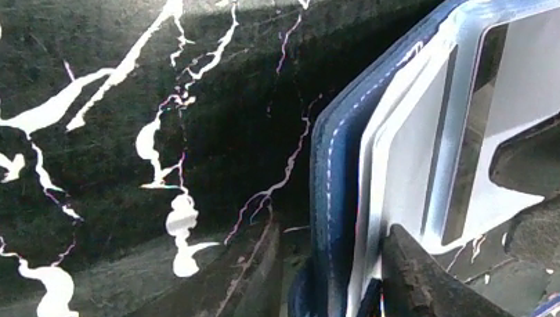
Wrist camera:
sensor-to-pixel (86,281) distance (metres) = 0.149
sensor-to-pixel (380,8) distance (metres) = 0.153
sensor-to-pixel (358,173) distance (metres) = 0.122
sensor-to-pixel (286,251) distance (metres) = 0.185
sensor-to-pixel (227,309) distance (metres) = 0.087
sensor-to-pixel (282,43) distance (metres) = 0.142
